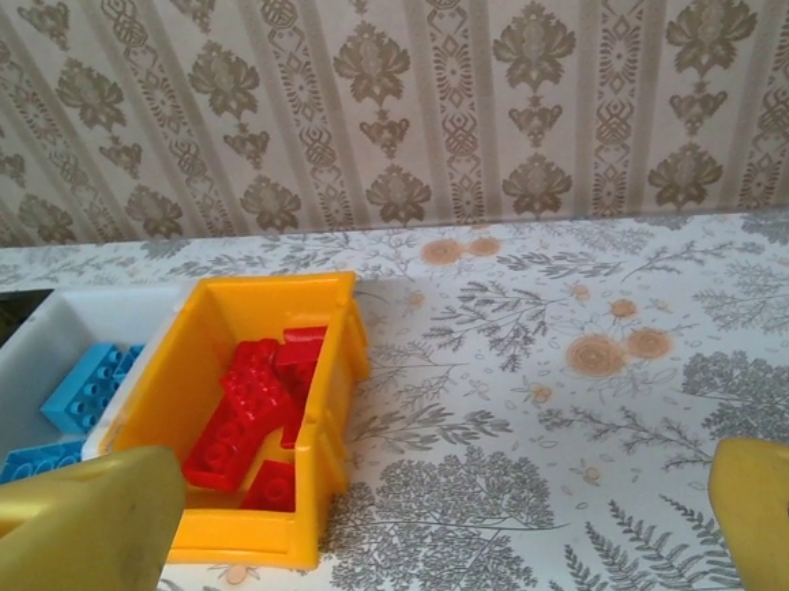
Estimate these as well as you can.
How far does the TCP still need to travel forward to reach the level of the orange-yellow bin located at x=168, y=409? Roughly is fine.
19 centimeters more.

The blue brick located at x=76, y=402 within 80 centimeters of the fingers' ends? Return a boolean.
True

Checking alignment with the orange-yellow bin: does the arm go left or right?
Hmm, left.

